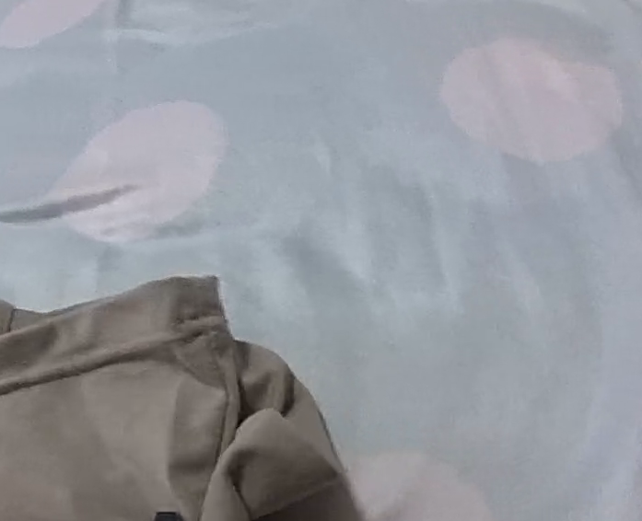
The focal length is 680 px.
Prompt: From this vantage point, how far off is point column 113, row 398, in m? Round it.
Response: Point column 113, row 398 sits about 0.16 metres away.

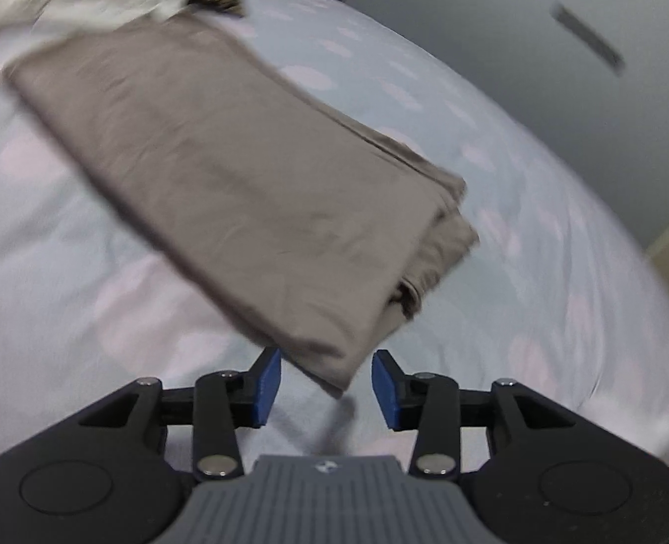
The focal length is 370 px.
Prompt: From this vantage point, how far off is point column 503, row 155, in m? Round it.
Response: Point column 503, row 155 sits about 0.61 metres away.

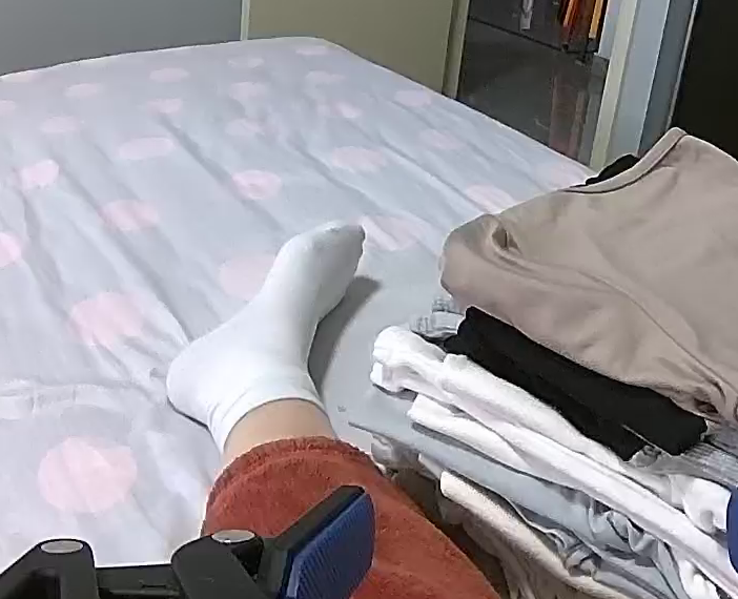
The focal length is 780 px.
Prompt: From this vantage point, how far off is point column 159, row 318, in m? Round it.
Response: Point column 159, row 318 sits about 0.67 metres away.

